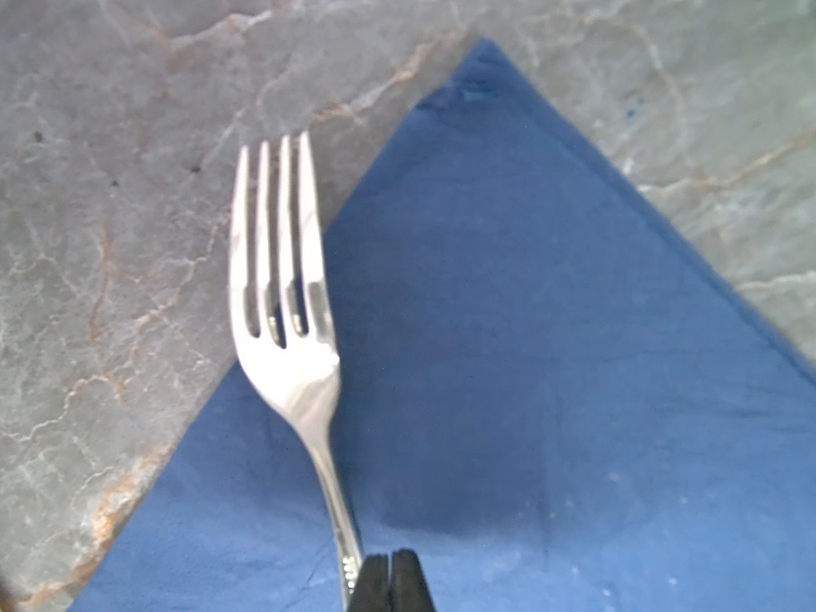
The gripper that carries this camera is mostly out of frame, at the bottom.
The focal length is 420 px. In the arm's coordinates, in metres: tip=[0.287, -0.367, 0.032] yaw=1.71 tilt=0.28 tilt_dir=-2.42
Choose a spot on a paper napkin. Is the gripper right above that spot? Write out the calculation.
Paper napkin: at (549, 427)
Where the gripper would land: (386, 534)
Gap right in the image ≈ 0.039 m
Gap up in the image ≈ 0.031 m
Image right, in the arm's axes = (cos(yaw), sin(yaw)) = (cos(1.71), sin(1.71)) = (-0.139, 0.990)
Image up, in the arm's axes = (-sin(yaw), cos(yaw)) = (-0.990, -0.139)
Move = gap right × image right + gap up × image up = 0.039 × (-0.139, 0.990) + 0.031 × (-0.990, -0.139) = (-0.036, 0.034) m
New position = tip + move = (0.287, -0.367) + (-0.036, 0.034) = (0.251, -0.333) m
Distance to move = √((-0.036)² + 0.034²) = 0.050 m
Lined up (within 0.02 m)? 0.050 ≥ 0.02, so no
